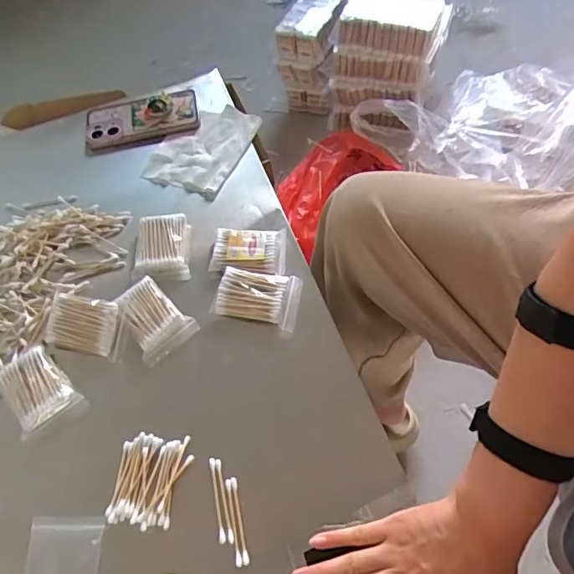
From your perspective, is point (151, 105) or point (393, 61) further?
point (393, 61)

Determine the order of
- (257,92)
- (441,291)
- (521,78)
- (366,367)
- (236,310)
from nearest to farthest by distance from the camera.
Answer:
(441,291) → (236,310) → (366,367) → (521,78) → (257,92)

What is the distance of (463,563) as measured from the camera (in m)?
0.37

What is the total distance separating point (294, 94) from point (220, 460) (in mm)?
1042

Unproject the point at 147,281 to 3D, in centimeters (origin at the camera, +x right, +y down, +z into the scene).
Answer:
(-15.5, -0.6, 55.6)

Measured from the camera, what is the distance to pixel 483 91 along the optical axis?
1.05 m

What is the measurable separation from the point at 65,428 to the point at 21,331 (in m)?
0.13

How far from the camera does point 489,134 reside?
1.02 meters

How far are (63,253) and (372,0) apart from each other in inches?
34.90

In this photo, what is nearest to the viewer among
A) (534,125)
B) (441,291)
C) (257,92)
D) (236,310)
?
(441,291)

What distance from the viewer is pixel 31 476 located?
473 millimetres

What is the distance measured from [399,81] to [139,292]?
0.83 m

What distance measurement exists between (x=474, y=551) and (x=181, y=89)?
672mm

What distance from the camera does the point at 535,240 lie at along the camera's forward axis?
42.6 centimetres

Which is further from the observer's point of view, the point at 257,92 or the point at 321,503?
the point at 257,92

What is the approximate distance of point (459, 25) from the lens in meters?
1.31

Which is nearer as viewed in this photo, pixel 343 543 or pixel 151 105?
pixel 343 543

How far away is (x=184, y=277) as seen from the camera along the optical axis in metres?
0.58

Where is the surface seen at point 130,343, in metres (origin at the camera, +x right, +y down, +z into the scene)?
(-0.167, 0.060, 0.534)

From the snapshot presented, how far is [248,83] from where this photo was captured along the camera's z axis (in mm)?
1361

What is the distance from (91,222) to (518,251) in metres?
0.48

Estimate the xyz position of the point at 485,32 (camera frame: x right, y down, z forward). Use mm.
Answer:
(539, -691, 1354)

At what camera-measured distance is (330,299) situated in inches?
24.70
